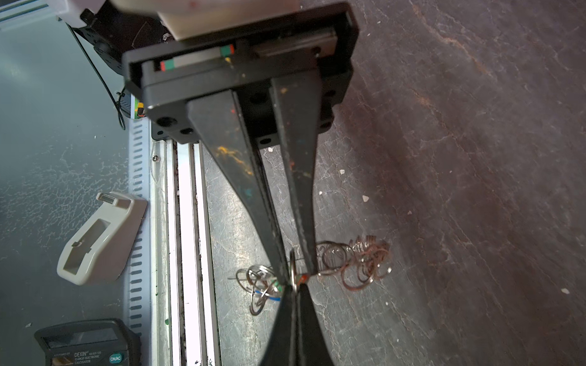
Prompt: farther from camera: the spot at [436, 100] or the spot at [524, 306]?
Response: spot at [436, 100]

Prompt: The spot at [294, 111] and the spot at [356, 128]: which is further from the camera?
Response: spot at [356, 128]

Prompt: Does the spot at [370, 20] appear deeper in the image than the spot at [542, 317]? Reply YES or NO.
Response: YES

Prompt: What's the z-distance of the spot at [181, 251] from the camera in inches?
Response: 12.7

